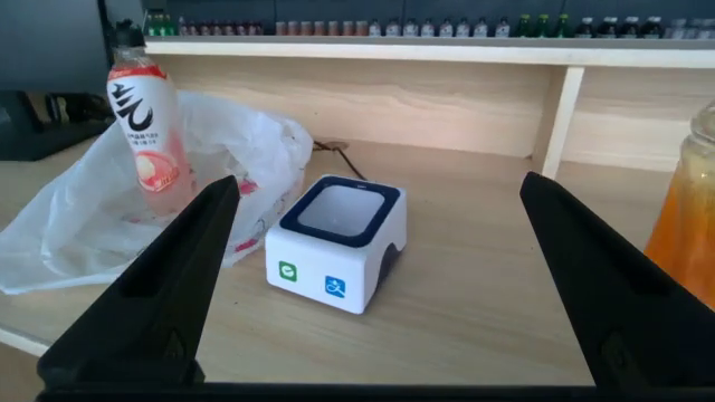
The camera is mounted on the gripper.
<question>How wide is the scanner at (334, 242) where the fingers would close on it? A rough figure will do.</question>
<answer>~110 millimeters.</answer>
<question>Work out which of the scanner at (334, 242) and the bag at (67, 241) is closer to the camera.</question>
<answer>The scanner.</answer>
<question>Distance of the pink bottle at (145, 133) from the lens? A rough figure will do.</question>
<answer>~407 millimeters.</answer>
